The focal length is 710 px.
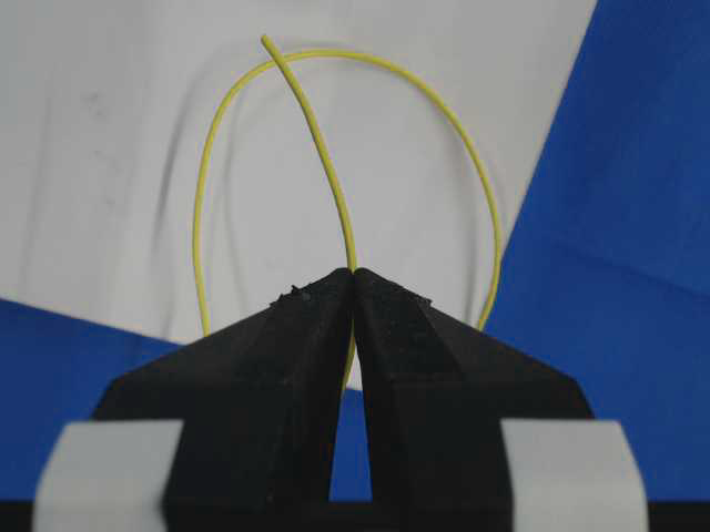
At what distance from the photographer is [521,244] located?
0.925 feet

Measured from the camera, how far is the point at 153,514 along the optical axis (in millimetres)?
62

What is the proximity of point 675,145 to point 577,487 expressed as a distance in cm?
24.8

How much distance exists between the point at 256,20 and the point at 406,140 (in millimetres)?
68

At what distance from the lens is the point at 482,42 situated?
25.2 centimetres

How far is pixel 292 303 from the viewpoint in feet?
0.390

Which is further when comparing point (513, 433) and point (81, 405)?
point (81, 405)

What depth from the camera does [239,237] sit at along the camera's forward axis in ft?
0.882

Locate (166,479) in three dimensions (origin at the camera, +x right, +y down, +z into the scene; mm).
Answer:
(-16, 20, 63)

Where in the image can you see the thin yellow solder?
(325, 157)

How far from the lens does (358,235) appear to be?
0.888 feet

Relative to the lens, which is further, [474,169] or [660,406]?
[660,406]

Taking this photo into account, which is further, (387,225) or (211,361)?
(387,225)

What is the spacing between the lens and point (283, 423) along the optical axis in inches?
2.72

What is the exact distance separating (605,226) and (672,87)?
0.193 ft

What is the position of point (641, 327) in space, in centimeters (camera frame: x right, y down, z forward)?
(12.6, 2.8, 29.5)

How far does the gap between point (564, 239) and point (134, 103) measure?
6.80 inches

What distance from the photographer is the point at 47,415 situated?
299mm
